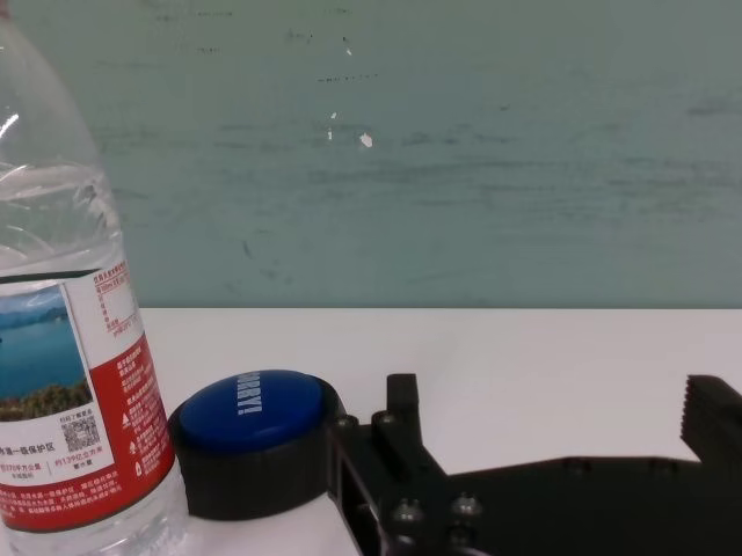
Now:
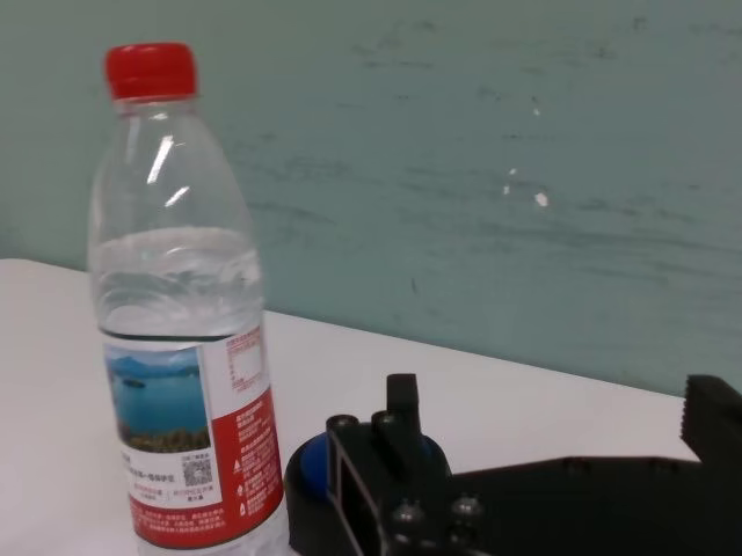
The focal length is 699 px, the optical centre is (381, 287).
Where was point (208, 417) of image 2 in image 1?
[84, 367]
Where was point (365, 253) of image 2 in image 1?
[187, 224]
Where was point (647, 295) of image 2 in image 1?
[476, 218]
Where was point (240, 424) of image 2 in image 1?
[122, 372]
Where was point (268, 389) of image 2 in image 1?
[143, 336]
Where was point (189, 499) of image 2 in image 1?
[75, 467]
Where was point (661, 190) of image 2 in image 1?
[476, 115]
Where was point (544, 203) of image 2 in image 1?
[369, 144]
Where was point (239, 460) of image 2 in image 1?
[127, 413]
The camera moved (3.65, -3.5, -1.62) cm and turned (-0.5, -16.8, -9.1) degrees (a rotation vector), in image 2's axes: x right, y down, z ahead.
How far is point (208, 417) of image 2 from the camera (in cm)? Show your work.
In image 1: (84, 367)
Lens distortion: small
Without the rotation = (84, 367) rotated by (0.5, 16.8, 9.1) degrees = (297, 326)
Shift in y = 326 - 417 = -91 px
Pixels from centre = 326 - 287 = 39 px
Depth = (focal length * move down - pixels from centre * move ahead) / shift = (699 * (-3.5) - 39 * (-1.62)) / (-91) = (-2446.5 - (-63.18)) / (-91) = -2383.32 / (-91) = 26.2 cm
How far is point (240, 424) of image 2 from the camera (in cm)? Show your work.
In image 1: (122, 372)
Lens distortion: small
Without the rotation = (122, 372) rotated by (0.5, 16.8, 9.1) degrees = (328, 337)
Shift in x = 328 - 240 = 88 px
Pixels from centre = 328 - 381 = -53 px
Depth = (focal length * move right - pixels from centre * move ahead) / shift = (699 * 3.65 - (-53) * (-1.62)) / 88 = (2551.35 - 85.86) / 88 = 2465.49 / 88 = 28.0 cm
